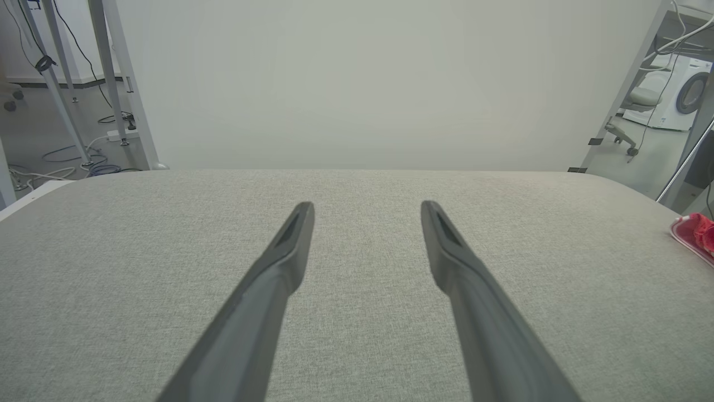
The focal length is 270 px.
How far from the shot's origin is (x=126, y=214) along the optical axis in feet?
1.08

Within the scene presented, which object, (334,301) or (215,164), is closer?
(334,301)

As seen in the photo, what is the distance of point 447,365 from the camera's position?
204 millimetres

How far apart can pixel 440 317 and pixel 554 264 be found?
16.8cm

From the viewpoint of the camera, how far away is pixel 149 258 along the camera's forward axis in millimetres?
268

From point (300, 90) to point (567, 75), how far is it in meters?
0.65

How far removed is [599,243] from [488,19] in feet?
1.64

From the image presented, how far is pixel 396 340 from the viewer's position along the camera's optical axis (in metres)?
0.22

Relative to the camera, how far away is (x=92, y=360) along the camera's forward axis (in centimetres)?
18.4

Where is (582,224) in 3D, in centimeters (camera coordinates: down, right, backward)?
(4.8, 32.5, -38.5)

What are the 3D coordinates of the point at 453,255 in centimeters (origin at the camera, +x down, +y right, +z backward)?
(1.9, 2.8, -7.8)

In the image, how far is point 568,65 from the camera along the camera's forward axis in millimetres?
642

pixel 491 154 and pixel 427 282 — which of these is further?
pixel 491 154

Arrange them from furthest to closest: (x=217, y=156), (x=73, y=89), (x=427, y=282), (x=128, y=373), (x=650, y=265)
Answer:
(x=73, y=89), (x=217, y=156), (x=650, y=265), (x=427, y=282), (x=128, y=373)

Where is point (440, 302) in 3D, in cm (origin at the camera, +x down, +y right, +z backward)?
(10.2, 7.6, -24.8)

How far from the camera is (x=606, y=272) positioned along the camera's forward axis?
30.3 centimetres

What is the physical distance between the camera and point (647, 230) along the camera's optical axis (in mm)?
394

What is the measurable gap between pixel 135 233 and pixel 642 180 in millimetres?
2479

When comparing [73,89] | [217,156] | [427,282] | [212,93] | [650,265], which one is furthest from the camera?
[73,89]

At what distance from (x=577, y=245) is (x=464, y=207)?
143 mm

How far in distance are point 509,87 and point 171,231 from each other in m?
0.75

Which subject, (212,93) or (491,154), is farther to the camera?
(491,154)

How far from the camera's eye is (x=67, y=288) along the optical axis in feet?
0.76
